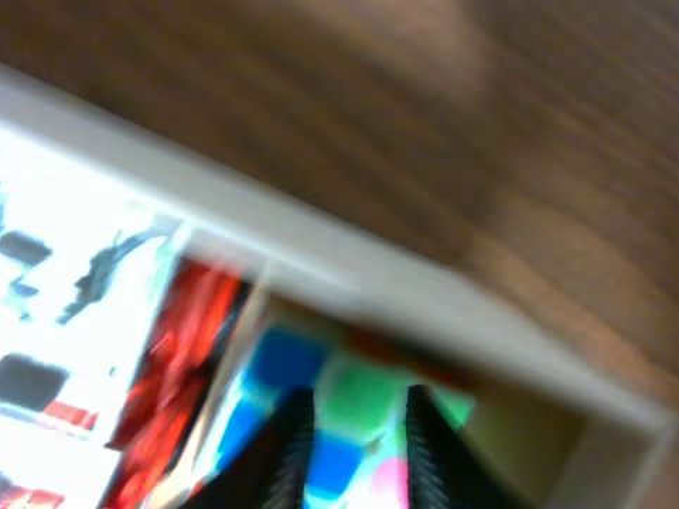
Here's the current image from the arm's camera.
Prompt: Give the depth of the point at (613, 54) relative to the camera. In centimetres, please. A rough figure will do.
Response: 16 cm.

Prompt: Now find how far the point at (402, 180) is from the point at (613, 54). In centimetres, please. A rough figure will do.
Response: 9 cm.

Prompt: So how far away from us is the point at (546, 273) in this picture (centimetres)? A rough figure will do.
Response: 17 cm.

